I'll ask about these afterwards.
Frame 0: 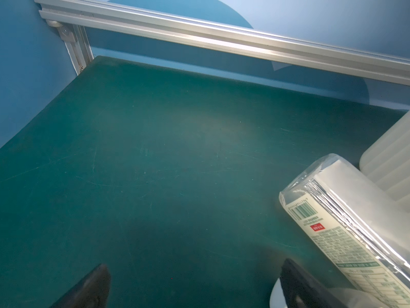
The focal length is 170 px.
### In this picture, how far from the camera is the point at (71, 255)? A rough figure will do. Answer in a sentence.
Its depth is about 139 millimeters.

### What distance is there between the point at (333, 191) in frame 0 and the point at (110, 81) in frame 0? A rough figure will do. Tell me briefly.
Best guess: 362 millimeters.

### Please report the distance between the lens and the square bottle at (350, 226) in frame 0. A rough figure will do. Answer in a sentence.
Its depth is about 140 millimeters.

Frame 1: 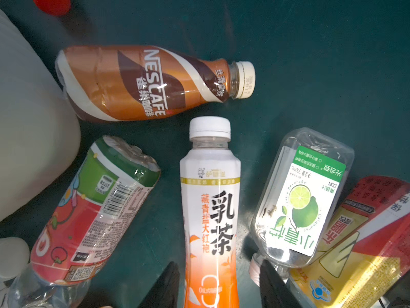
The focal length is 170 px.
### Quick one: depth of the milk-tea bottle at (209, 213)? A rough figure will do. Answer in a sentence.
The camera is 127 millimeters from the milk-tea bottle at (209, 213).

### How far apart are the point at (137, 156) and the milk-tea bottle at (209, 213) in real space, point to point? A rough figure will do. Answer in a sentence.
My estimate is 87 millimeters.

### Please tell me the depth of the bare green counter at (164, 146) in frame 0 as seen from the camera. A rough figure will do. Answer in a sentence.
The camera is 238 millimeters from the bare green counter at (164, 146) in frame 0.

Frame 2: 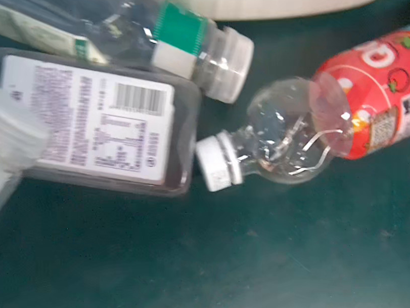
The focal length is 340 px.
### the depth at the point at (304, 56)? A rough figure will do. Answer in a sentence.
The depth is 257 millimeters.

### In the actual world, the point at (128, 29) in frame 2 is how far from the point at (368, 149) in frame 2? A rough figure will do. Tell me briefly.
approx 152 millimeters

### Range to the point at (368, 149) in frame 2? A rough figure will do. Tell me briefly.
Looks like 198 millimeters.

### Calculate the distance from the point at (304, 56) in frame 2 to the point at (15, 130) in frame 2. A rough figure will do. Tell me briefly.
Around 195 millimeters, point to point.

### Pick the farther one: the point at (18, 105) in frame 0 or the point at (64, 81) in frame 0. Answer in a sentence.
The point at (64, 81) in frame 0 sits farther back.

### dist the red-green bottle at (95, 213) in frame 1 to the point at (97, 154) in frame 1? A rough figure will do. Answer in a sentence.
It's about 44 millimeters.

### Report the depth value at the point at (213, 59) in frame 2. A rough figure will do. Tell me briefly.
Depth: 208 millimeters.

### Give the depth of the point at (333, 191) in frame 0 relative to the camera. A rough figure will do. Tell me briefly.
Approximately 155 millimeters.

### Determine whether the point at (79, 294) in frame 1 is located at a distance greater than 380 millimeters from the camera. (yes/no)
no

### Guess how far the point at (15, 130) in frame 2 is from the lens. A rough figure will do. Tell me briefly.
159 millimeters from the camera.

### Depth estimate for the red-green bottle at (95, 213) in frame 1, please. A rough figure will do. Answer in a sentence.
Its depth is about 143 millimeters.

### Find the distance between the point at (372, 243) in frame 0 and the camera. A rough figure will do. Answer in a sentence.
I'd say 137 millimeters.

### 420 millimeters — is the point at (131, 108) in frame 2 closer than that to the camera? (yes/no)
yes

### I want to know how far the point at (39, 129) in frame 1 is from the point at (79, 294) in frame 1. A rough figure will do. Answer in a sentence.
It's about 140 millimeters.

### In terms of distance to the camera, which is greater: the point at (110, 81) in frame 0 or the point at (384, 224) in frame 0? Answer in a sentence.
That would be the point at (110, 81) in frame 0.

